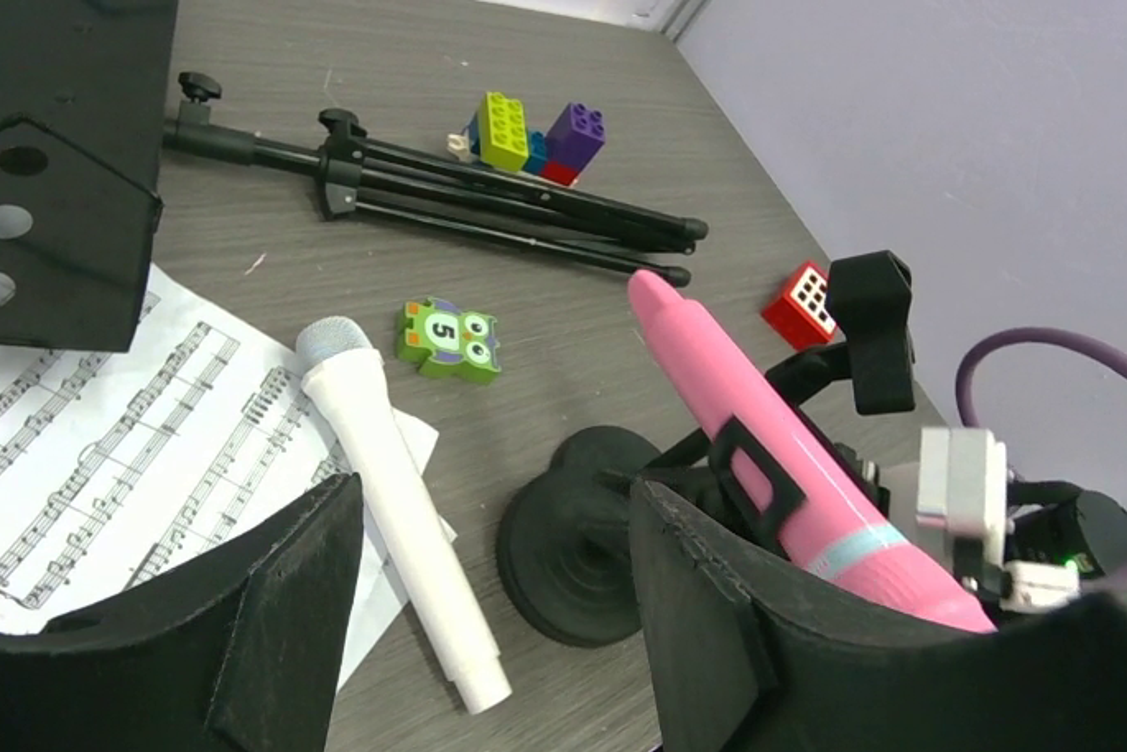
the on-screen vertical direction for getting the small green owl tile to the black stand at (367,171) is up
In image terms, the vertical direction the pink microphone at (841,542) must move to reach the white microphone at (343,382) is up.
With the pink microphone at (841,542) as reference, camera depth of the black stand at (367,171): farther.
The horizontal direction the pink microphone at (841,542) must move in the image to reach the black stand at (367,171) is left.
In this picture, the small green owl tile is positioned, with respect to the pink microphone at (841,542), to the left.
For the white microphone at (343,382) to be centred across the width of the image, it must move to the right.
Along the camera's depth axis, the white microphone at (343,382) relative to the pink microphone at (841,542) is farther.
